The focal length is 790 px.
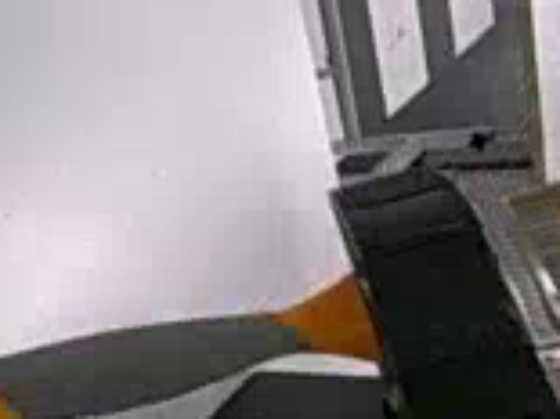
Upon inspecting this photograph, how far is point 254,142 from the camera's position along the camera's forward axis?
0.512 meters

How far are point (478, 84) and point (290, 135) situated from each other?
3005mm

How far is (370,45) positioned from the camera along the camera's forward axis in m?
2.479

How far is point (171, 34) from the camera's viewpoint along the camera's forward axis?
441 mm

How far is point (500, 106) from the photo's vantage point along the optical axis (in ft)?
12.027

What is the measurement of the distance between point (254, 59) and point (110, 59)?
13.7 cm

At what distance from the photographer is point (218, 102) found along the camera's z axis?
0.478 metres

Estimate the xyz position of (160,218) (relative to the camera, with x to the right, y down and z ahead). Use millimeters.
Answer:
(-66, 5, 427)

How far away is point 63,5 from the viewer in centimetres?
37.0

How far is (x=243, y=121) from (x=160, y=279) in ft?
0.424

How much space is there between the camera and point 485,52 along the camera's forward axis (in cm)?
352.3

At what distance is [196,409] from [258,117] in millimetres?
192

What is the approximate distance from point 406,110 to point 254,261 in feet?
7.509

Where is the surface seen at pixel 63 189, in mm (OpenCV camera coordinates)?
(-103, -10, 365)

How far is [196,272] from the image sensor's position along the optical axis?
0.454 meters

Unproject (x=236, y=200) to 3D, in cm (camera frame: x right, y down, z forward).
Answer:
(-2.9, -0.5, 49.3)

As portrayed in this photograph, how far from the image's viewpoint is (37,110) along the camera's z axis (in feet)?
1.160

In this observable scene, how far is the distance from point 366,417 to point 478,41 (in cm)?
321.2
